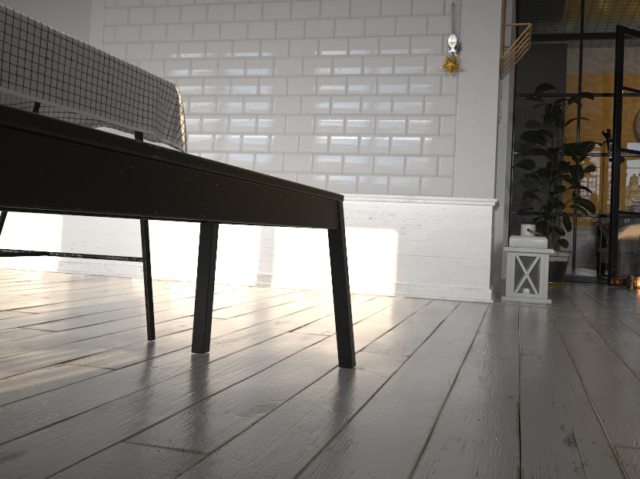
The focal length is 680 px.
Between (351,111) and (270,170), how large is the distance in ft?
2.04

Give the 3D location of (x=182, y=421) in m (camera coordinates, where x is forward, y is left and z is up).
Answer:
(1.27, 0.25, -0.33)

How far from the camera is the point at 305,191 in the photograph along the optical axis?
147 cm

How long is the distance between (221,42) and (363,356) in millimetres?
2931

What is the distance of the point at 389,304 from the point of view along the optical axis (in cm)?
357

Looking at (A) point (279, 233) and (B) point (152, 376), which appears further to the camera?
(A) point (279, 233)

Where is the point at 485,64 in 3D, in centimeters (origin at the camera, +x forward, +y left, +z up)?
(387, -96, 102)

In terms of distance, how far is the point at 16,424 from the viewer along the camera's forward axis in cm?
121

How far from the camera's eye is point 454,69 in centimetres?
392

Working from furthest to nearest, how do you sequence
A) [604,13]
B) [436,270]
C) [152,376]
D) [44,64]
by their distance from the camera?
1. [604,13]
2. [436,270]
3. [152,376]
4. [44,64]

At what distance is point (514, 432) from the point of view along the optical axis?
1.28 meters

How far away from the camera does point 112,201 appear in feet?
2.57

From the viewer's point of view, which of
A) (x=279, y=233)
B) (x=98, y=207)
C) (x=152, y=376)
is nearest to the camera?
(x=98, y=207)

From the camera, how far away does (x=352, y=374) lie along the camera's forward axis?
175cm

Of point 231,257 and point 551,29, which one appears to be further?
point 551,29

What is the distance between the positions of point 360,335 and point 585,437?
1192mm

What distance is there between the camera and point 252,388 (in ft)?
5.06

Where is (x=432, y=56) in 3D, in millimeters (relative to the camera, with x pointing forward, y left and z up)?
(3957, -664, 1083)

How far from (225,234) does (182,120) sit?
233 cm

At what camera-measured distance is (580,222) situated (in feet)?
20.9

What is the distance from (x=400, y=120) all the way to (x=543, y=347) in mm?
2021

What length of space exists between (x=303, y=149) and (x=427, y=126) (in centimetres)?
78

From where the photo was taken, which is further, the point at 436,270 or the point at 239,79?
the point at 239,79
